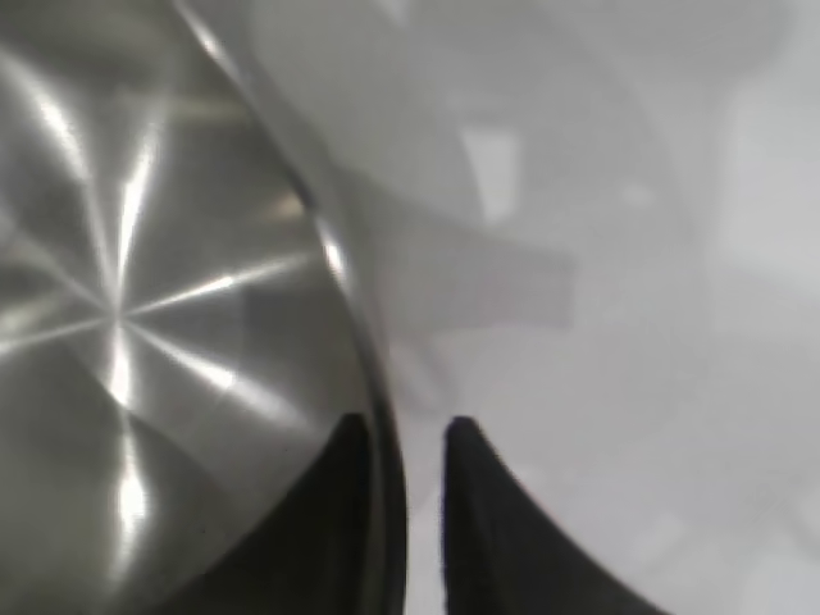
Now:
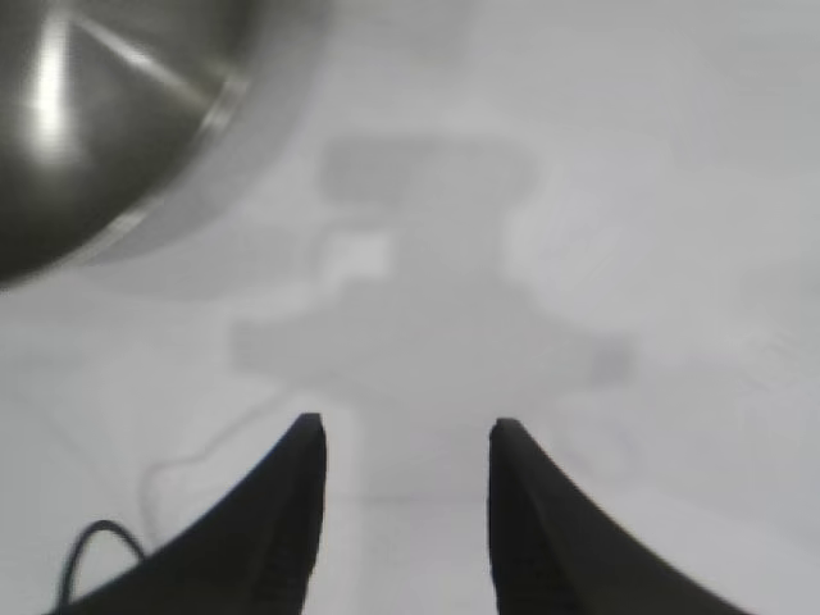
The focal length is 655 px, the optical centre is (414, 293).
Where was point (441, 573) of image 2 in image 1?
out of view
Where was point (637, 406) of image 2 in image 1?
out of view
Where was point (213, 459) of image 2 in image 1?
out of view
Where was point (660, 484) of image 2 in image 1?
out of view
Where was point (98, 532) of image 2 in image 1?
out of view
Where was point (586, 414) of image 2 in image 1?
out of view
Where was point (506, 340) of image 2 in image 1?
out of view
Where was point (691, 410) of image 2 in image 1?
out of view
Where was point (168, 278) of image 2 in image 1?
out of view
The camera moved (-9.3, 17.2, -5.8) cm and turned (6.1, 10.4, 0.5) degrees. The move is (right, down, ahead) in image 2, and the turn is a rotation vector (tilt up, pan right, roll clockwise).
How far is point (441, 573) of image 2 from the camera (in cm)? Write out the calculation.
Match in image 1: out of view, so can't triangulate
Depth by eye: about 30.1 cm
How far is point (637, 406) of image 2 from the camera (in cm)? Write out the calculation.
Match in image 1: out of view, so can't triangulate
Depth by eye: about 28.8 cm
